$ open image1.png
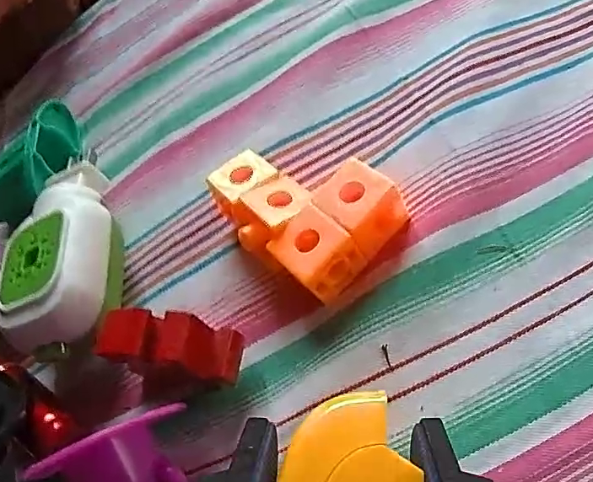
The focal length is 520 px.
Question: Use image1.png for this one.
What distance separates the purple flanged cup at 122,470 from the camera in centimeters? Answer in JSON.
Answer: {"answer_cm": 12.9}

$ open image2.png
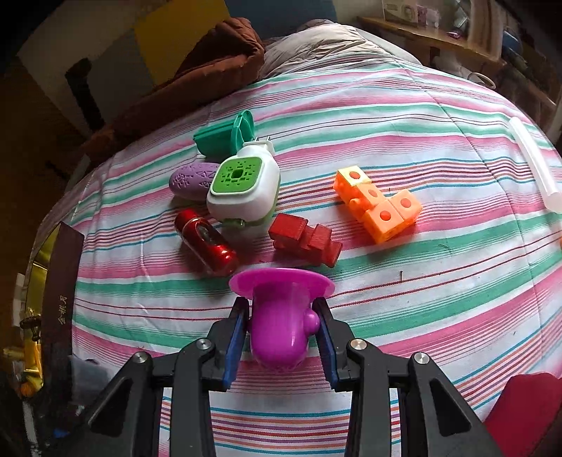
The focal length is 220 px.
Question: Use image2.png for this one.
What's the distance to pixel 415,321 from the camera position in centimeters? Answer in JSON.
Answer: {"answer_cm": 11.1}

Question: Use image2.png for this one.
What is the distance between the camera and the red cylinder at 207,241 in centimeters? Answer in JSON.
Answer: {"answer_cm": 14.9}

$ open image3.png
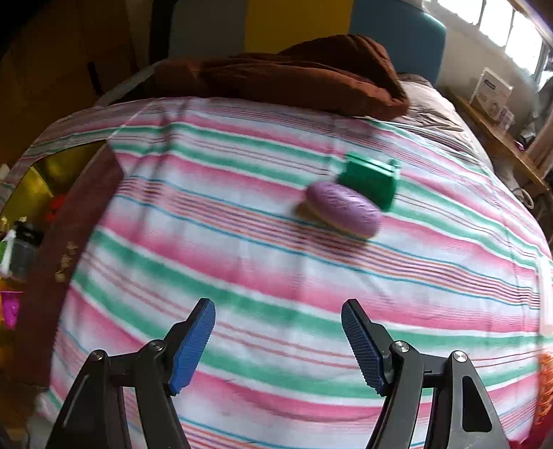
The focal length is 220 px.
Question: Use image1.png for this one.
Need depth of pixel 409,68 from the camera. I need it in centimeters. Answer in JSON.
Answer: {"answer_cm": 19.4}

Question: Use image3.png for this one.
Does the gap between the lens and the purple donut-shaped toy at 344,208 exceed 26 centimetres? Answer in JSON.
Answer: {"answer": false}

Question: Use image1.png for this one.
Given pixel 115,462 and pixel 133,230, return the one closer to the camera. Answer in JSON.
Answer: {"answer": "pixel 115,462"}

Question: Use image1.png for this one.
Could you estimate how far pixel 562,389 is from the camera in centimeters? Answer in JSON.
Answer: {"answer_cm": 11.8}

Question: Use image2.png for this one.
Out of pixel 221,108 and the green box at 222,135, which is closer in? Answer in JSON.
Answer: {"answer": "green box at 222,135"}

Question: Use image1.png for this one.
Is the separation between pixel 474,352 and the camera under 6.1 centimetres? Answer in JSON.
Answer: {"answer": false}

